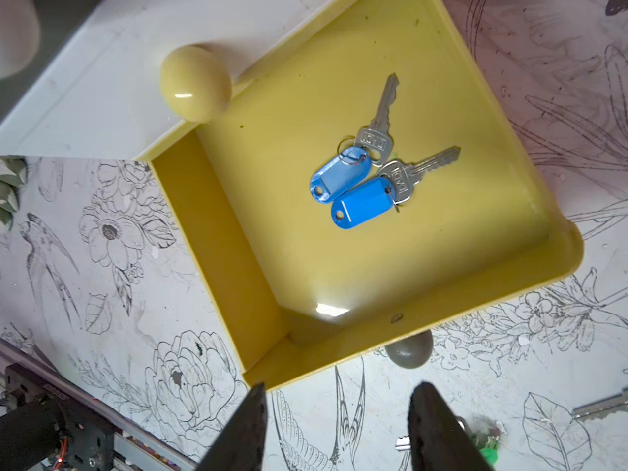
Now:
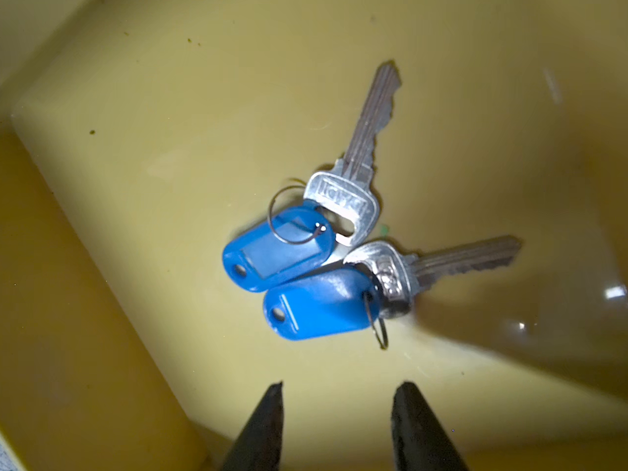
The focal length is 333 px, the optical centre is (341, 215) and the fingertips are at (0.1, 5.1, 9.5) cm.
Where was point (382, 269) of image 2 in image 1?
[395, 176]
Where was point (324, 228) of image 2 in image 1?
[365, 158]
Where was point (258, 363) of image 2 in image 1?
[327, 252]
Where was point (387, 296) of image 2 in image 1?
[398, 190]
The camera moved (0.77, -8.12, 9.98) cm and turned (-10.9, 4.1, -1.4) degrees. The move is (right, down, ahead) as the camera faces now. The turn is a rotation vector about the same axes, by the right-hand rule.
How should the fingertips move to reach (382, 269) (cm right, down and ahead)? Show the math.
Same point in image 1: (395, 176)
Lens distortion: small
With the camera's turn undone = (395, 176) rotated by (10.9, -4.1, 1.4) degrees = (374, 111)
Disparity in y = 111 − 269 = -158 px
Pixels from centre = 111 − 215 = -104 px
Depth = (focal length × move down − pixels from centre × move ahead) / disparity = (333 × (-8.12) − (-104) × 9.98) / (-158) = (-2703.96 − (-1037.92)) / (-158) = -1666.04 / (-158) = 10.5 cm
Right of the camera = (x − centre x) × depth / focal length = (382 − 341) × 10.5 / 333 = 1.3 cm
Down from the camera = (y − centre y) × depth / focal length = (269 − 215) × 10.5 / 333 = 1.7 cm
Offset = (right, down, depth) − fingertips = (1.3, 1.7, 10.5) − (0.1, 5.1, 9.5) = (1.2, -3.4, 1.0) cm
Between the fingers? no
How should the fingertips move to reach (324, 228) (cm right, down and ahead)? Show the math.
Same point in image 1: (365, 158)
Lens distortion: small
With the camera's turn undone = (365, 158) rotated by (10.9, -4.1, 1.4) degrees = (344, 90)
Disparity in y = 90 − 228 = -138 px
Pixels from centre = 90 − 215 = -125 px
Depth = (focal length × move down − pixels from centre × move ahead) / disparity = (333 × (-8.12) − (-125) × 9.98) / (-138) = (-2703.96 − (-1247.5)) / (-138) = -1456.46 / (-138) = 10.6 cm
Right of the camera = (x − centre x) × depth / focal length = (324 − 341) × 10.6 / 333 = -0.5 cm
Down from the camera = (y − centre y) × depth / focal length = (228 − 215) × 10.6 / 333 = 0.4 cm
Offset = (right, down, depth) − fingertips = (-0.5, 0.4, 10.6) − (0.1, 5.1, 9.5) = (-0.6, -4.7, 1.1) cm
Between the fingers? no
